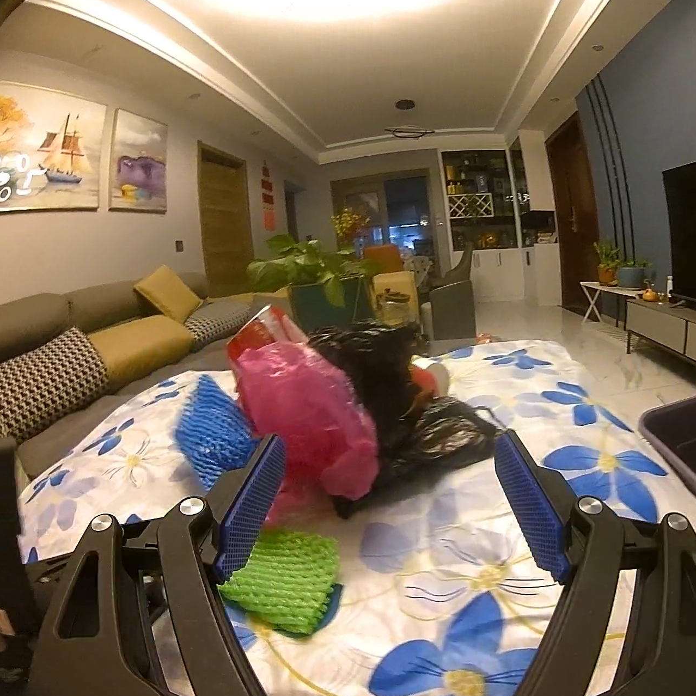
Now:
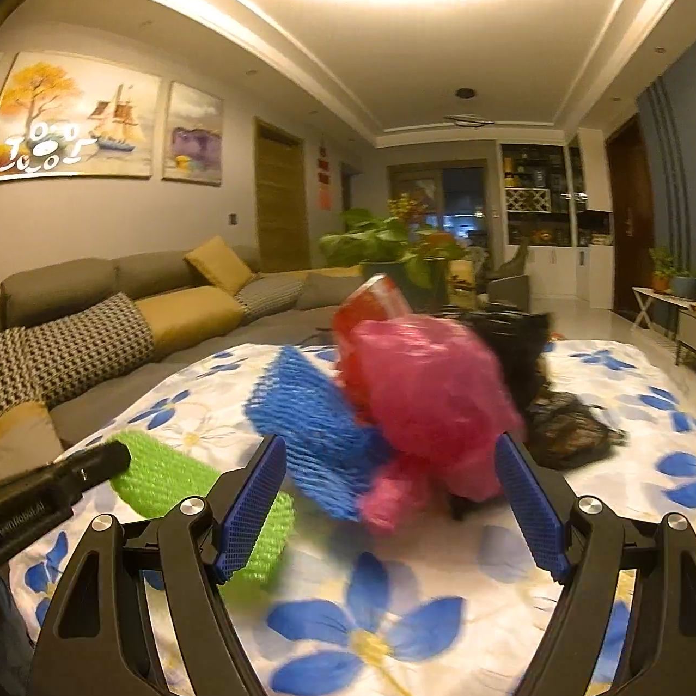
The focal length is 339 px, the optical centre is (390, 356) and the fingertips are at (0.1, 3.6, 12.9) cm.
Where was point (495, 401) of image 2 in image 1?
[347, 411]
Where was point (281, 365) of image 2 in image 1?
[196, 392]
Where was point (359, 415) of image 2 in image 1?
[252, 429]
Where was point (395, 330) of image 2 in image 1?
[264, 356]
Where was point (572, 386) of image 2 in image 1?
[474, 389]
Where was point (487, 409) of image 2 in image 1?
[341, 420]
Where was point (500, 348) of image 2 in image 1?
[362, 363]
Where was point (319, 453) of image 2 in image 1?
[221, 462]
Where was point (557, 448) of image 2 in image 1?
[436, 450]
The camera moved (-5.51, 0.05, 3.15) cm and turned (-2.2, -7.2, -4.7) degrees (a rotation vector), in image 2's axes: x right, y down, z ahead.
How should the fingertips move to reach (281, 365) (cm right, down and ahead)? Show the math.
Same point in image 1: (196, 392)
Lens distortion: too large to triangulate
Depth ≈ 25.8 cm
Right of the camera ≈ -8.6 cm
Down from the camera ≈ 0.8 cm
Offset = (right, down, depth) - fingertips = (-8.6, 0.8, 25.8) - (0.1, 3.6, 12.9) = (-8.7, -2.8, 12.9) cm
Between the fingers? no
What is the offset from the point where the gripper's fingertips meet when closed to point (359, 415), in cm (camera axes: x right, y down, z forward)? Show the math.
Same point in image 1: (252, 429)
Lens distortion: too large to triangulate
Depth ≈ 21.0 cm
Right of the camera = (x - centre x) × depth / focal length = (359 - 390) × 21.0 / 339 = -1.9 cm
Down from the camera = (y - centre y) × depth / focal length = (415 - 356) × 21.0 / 339 = 3.7 cm
Offset = (right, down, depth) - fingertips = (-1.9, 3.7, 21.0) - (0.1, 3.6, 12.9) = (-2.0, 0.1, 8.1) cm
Between the fingers? no
